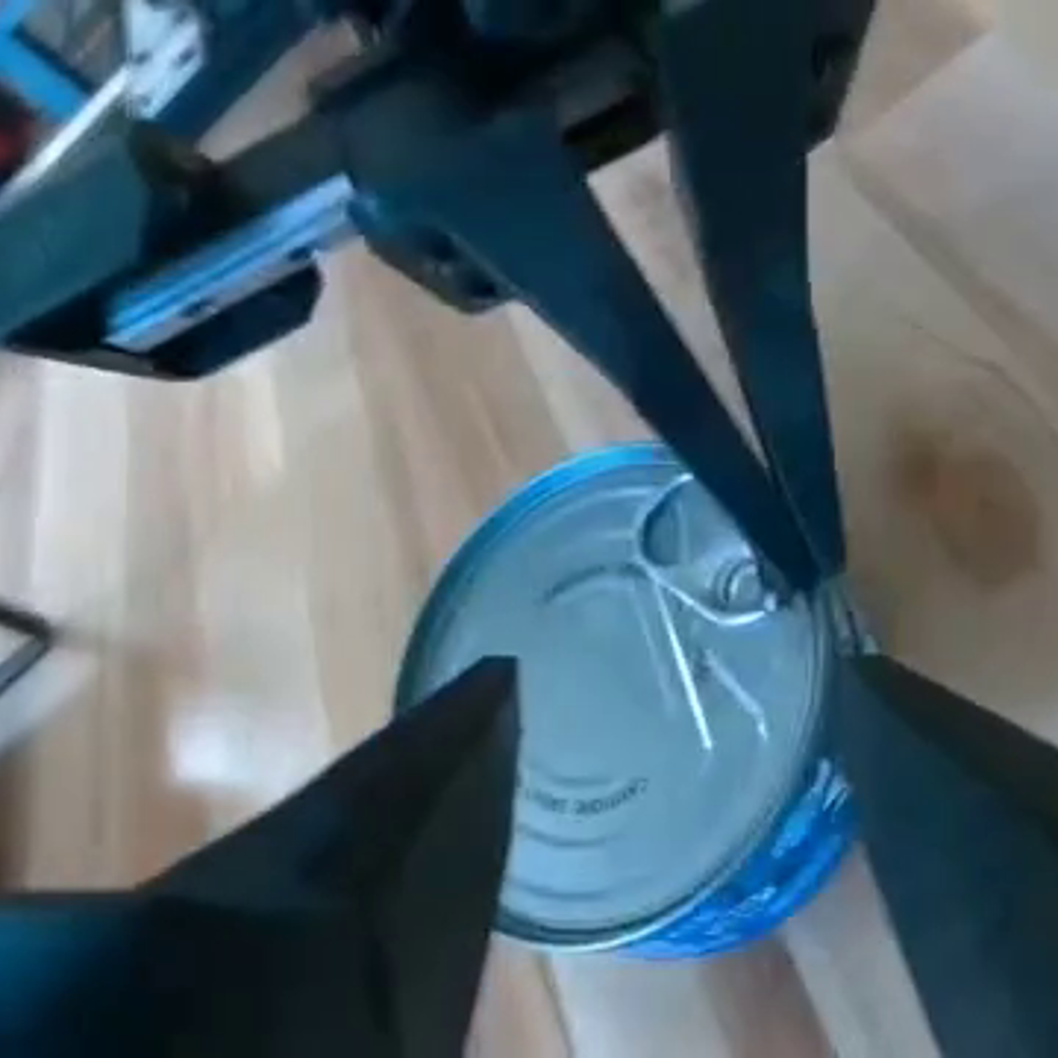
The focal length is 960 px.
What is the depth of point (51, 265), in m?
0.12
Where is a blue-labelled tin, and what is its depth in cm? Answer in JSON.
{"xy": [680, 797], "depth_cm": 14.1}
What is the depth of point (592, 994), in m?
0.17
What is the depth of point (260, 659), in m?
0.26
